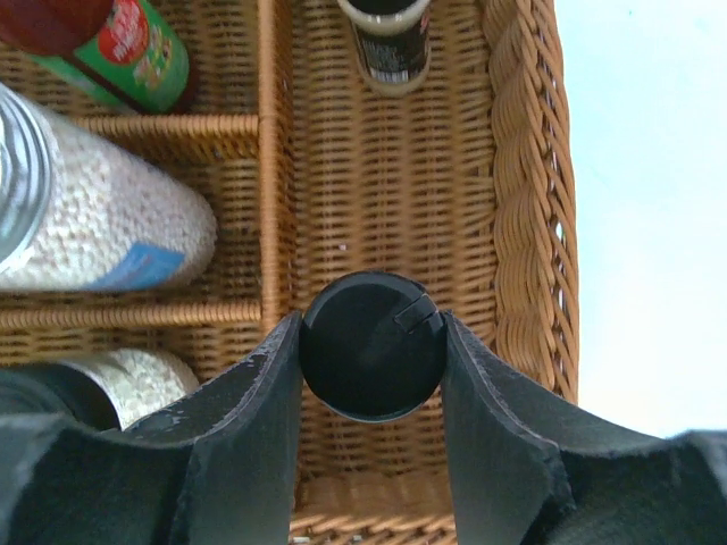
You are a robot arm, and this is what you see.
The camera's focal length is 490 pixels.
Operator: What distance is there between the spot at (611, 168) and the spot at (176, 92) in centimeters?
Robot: 23.6
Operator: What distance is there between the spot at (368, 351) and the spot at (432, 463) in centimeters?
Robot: 14.8
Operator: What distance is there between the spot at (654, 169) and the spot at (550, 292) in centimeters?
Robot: 12.1
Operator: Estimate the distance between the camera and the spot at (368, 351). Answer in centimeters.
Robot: 13.2
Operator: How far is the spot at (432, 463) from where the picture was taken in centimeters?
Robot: 25.3
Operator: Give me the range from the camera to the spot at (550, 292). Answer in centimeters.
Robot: 20.5
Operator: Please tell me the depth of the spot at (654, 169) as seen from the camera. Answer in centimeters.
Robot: 26.5
